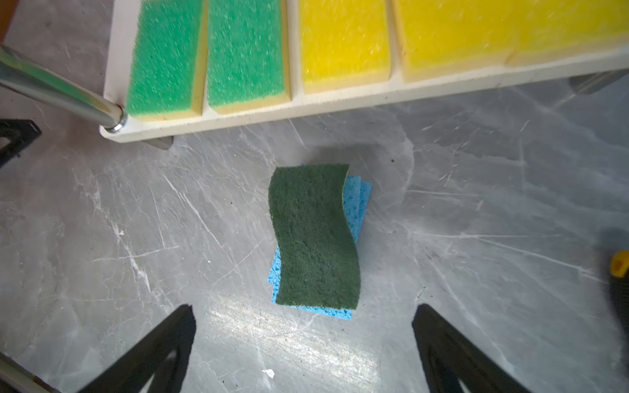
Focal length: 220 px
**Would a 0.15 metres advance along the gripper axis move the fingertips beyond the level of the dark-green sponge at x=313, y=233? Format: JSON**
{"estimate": true}

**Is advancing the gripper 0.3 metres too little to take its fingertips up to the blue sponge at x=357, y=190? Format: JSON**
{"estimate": false}

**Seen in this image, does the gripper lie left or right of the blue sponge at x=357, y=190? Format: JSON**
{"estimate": "left"}

